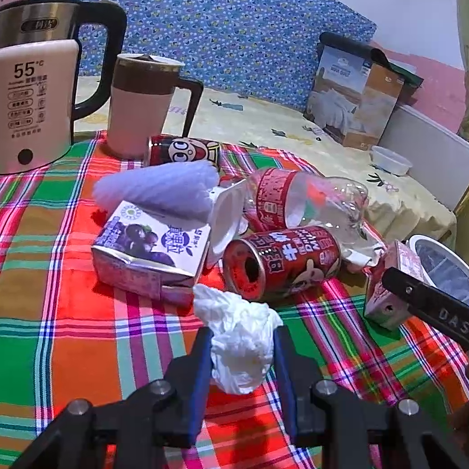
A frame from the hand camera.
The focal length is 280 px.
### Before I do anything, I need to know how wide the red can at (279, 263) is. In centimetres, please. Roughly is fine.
~5 centimetres

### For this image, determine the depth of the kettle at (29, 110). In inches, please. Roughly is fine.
~8 inches

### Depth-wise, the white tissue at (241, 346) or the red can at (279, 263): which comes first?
the white tissue

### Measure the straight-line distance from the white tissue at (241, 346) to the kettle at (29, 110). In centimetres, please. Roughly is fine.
~33 centimetres

